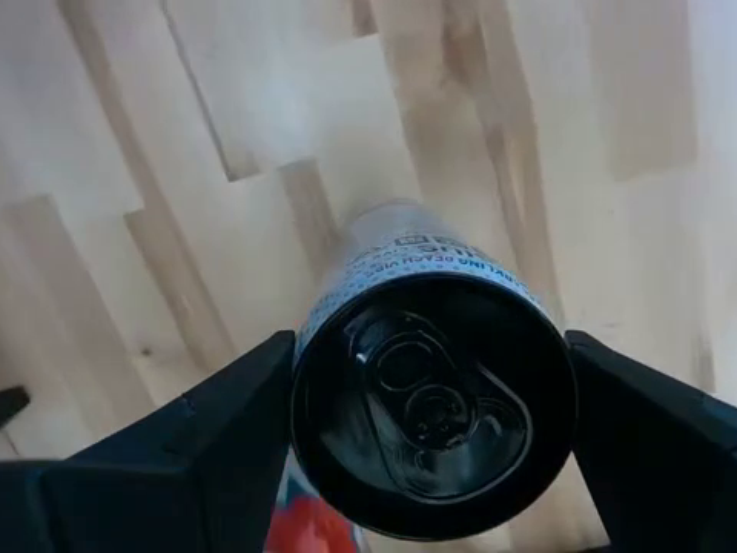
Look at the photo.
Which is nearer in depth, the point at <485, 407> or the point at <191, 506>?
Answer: the point at <191, 506>
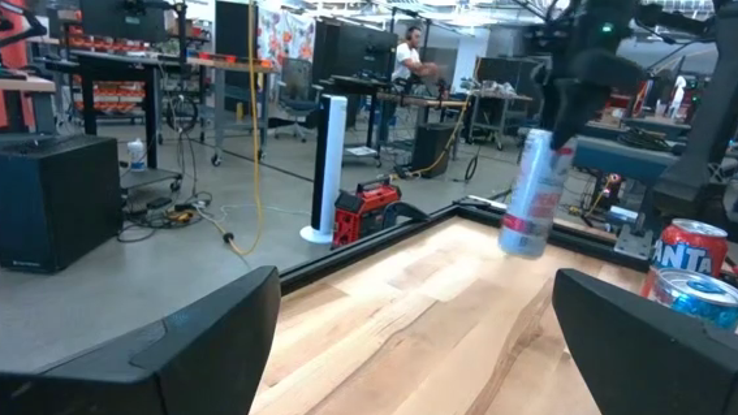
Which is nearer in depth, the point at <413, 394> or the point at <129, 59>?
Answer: the point at <413, 394>
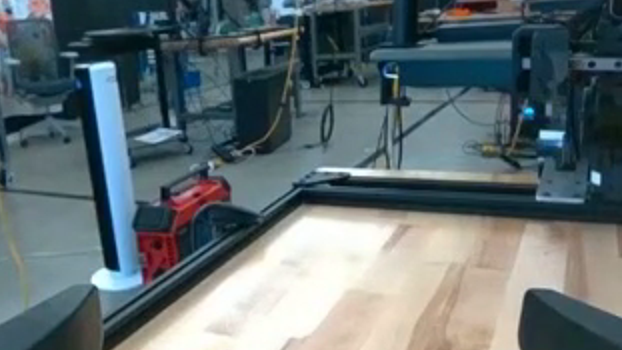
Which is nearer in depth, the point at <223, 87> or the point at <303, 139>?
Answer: the point at <303, 139>
